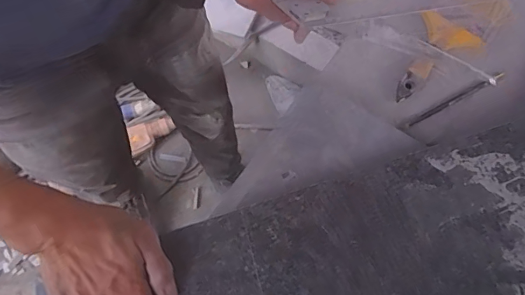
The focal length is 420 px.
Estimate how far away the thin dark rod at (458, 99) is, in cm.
56.9
